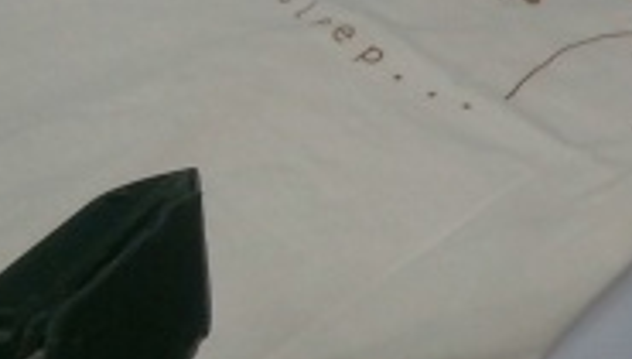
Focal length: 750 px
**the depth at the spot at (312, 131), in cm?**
I'd estimate 23.3 centimeters.

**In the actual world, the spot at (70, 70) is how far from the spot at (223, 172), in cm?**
Estimated: 8.8 centimeters.

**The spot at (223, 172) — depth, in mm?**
I'd say 224 millimeters.

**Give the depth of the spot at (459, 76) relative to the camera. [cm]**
Estimated at 24.6 centimeters.

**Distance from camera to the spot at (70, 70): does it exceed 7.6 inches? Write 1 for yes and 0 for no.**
1

